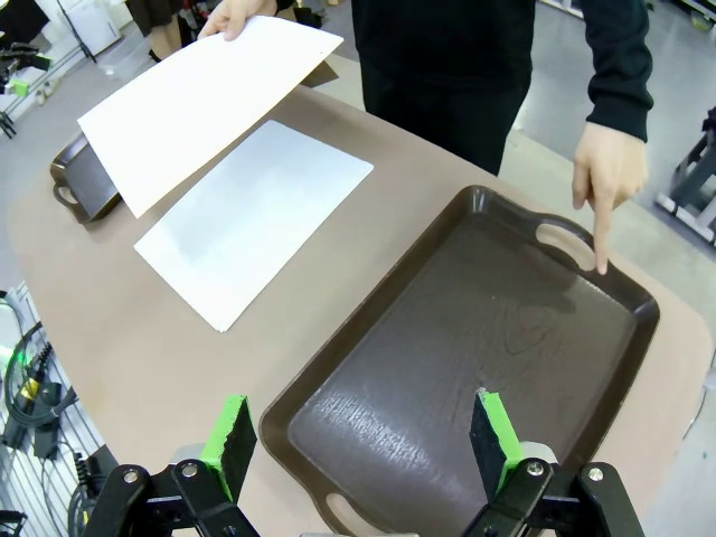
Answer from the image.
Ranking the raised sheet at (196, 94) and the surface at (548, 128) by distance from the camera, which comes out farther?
the surface at (548, 128)
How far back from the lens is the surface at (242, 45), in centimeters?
44 cm
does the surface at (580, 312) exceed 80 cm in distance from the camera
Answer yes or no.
no
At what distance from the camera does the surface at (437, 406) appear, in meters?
0.38 m
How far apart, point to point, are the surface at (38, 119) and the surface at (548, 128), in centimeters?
389 cm
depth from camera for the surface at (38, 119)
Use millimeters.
2534 mm
